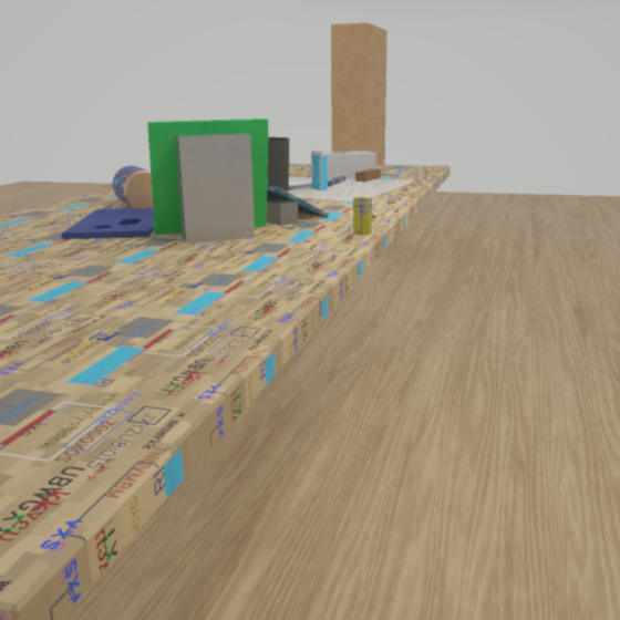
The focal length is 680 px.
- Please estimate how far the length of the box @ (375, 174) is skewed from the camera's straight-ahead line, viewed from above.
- 31 deg
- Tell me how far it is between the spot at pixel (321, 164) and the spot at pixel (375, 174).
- 0.230 metres
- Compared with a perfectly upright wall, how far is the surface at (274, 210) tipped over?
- 0 deg
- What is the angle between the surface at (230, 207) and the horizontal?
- 90 deg
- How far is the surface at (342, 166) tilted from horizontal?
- 90 deg
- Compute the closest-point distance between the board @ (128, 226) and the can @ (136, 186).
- 0.013 metres
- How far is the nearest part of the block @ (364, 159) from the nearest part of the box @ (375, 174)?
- 0.023 metres
